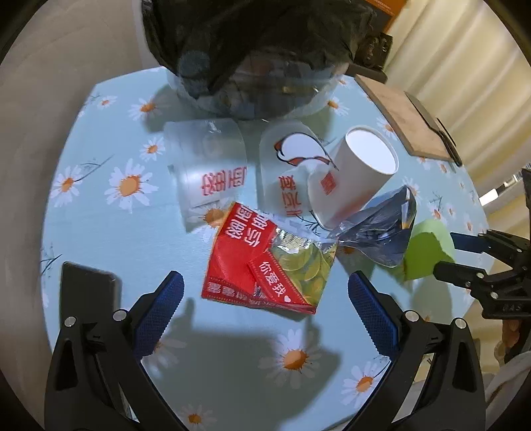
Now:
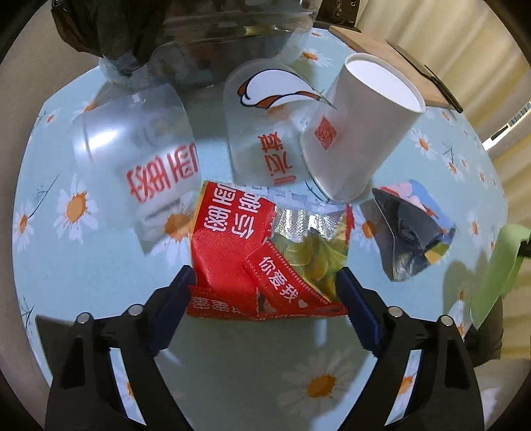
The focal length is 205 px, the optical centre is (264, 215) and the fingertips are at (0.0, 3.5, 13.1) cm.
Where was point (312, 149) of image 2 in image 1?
[316, 193]
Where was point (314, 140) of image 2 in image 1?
[319, 187]
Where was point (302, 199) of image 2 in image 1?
[296, 226]
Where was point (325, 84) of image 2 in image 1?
[337, 132]
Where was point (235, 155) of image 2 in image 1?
[263, 185]
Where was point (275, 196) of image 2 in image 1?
[278, 220]
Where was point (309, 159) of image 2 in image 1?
[312, 200]
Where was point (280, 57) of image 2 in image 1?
[307, 106]
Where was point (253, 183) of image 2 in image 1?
[268, 210]
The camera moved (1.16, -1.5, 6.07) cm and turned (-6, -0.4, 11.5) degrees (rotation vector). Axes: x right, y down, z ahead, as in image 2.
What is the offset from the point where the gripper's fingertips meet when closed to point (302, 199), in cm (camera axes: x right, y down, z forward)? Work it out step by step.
In image 1: (296, 226)
Lens distortion: too large to triangulate
Depth ≈ 13.7 cm
Right of the camera = (x - centre x) · depth / focal length = (302 - 264) · 13.7 / 205 = 2.5 cm
Down from the camera = (y - centre y) · depth / focal length = (199 - 215) · 13.7 / 205 = -1.1 cm
From the fingertips = (right, down, depth) - fingertips = (2.5, -1.1, 13.7) - (0.0, 3.5, 13.1) = (2.5, -4.6, 0.6) cm
Is that point where the fingertips would close? no
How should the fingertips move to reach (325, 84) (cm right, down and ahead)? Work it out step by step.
In image 1: (337, 132)
Lens distortion: too large to triangulate
Depth ≈ 20.2 cm
Right of the camera ≈ 7.2 cm
Down from the camera ≈ -15.9 cm
From the fingertips = (right, down, depth) - fingertips = (7.2, -15.9, 20.2) - (0.0, 3.5, 13.1) = (7.2, -19.4, 7.1) cm
Is that point where the fingertips would close? no
